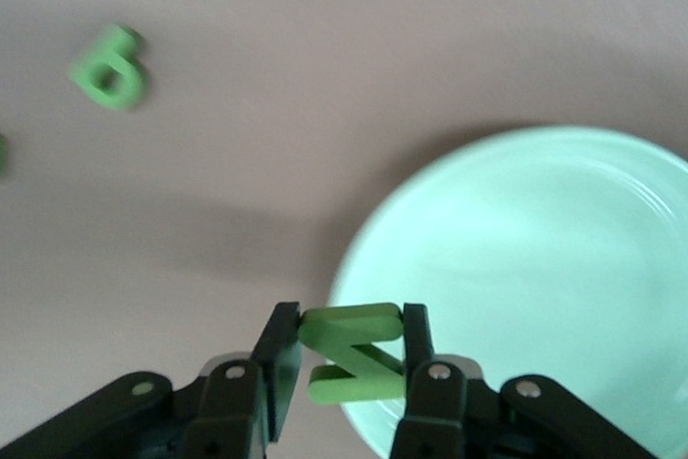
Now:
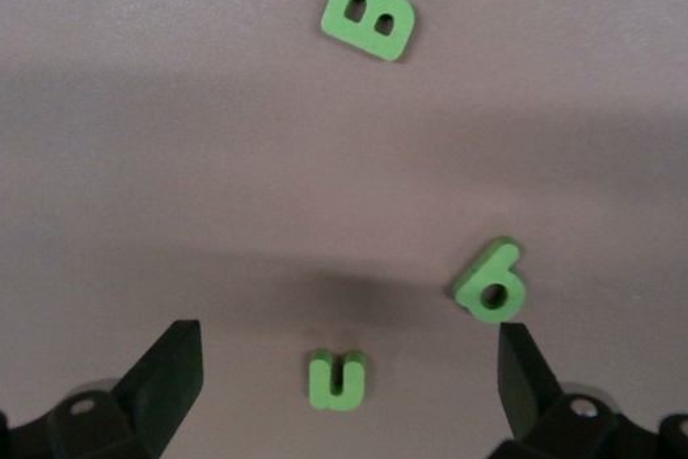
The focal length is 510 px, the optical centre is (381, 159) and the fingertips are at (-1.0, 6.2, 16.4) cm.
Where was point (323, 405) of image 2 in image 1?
out of view
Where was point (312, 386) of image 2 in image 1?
out of view
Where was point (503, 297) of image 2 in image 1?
[118, 83]
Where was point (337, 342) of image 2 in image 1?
out of view
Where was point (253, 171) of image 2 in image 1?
out of view
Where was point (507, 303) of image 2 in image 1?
[122, 90]
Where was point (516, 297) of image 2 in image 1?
[131, 85]
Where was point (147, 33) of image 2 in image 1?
out of view
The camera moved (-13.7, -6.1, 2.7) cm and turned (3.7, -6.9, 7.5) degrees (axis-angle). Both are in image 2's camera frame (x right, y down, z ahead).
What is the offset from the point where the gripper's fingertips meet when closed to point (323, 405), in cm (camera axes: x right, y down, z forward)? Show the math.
In image 1: out of view, so can't triangulate
Depth ≈ 21.6 cm
Right of the camera = (x - centre x) · depth / focal length = (323 - 381) · 21.6 / 510 = -2.5 cm
Down from the camera = (y - centre y) · depth / focal length = (405 - 159) · 21.6 / 510 = 10.4 cm
Offset = (right, down, depth) - fingertips = (-2.5, 10.4, 21.6) - (-1.0, 6.2, 16.4) = (-1.5, 4.2, 5.2) cm
Between the fingers? no
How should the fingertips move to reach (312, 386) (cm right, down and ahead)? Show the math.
In image 1: out of view, so can't triangulate
Depth ≈ 21.3 cm
Right of the camera = (x - centre x) · depth / focal length = (312 - 381) · 21.3 / 510 = -2.9 cm
Down from the camera = (y - centre y) · depth / focal length = (386 - 159) · 21.3 / 510 = 9.5 cm
Offset = (right, down, depth) - fingertips = (-2.9, 9.5, 21.3) - (-1.0, 6.2, 16.4) = (-1.9, 3.3, 4.9) cm
Between the fingers? no
